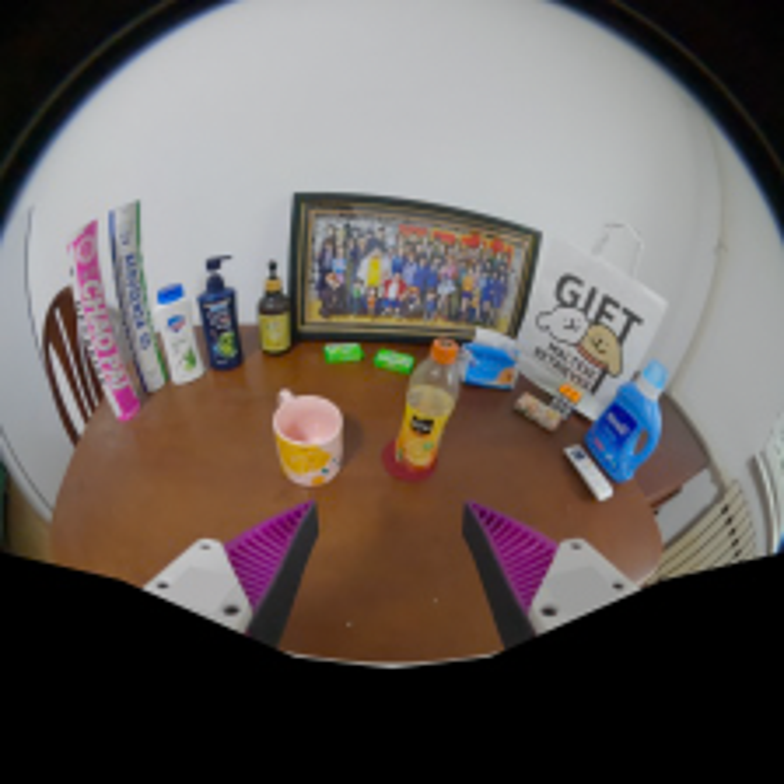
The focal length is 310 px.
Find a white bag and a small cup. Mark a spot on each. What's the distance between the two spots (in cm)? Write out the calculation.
White bag: pixel (589, 323), depth ~ 56.6 cm
Small cup: pixel (309, 428), depth ~ 45.7 cm
Offset in the image plane ~ 60.1 cm
Depth offset = 56.6 - 45.7 = 10.9 cm
Distance = sqrt(offset in the image plane**2 + depth offset**2) = sqrt(60.1**2 + 10.9**2) = 61.1 cm
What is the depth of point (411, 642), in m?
0.260
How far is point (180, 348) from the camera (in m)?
0.492
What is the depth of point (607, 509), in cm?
43.3
